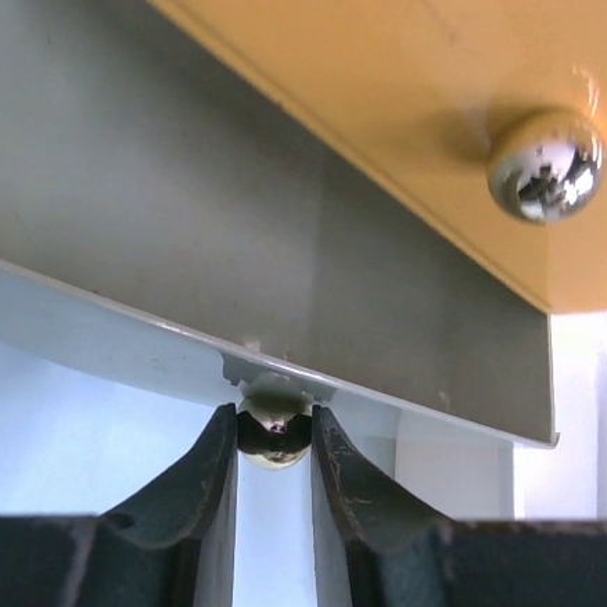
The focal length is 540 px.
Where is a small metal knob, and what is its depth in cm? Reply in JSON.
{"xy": [548, 162], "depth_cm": 10.7}
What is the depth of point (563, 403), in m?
0.440
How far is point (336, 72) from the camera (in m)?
0.106
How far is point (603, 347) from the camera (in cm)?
49.6
